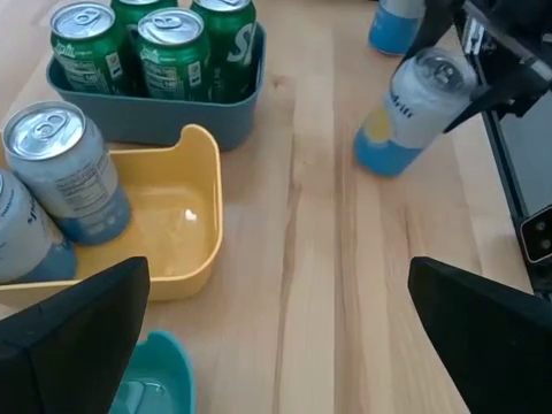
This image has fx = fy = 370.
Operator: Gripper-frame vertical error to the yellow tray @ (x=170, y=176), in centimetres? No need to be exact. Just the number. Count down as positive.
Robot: 4
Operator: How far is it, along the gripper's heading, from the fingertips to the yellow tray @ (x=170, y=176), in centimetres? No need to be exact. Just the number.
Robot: 26
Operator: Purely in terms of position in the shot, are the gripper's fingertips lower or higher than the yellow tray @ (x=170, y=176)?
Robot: Lower.
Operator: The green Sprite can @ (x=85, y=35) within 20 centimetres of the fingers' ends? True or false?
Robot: False.
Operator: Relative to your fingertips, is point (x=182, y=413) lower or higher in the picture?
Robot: Lower.
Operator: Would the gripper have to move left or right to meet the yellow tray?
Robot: left
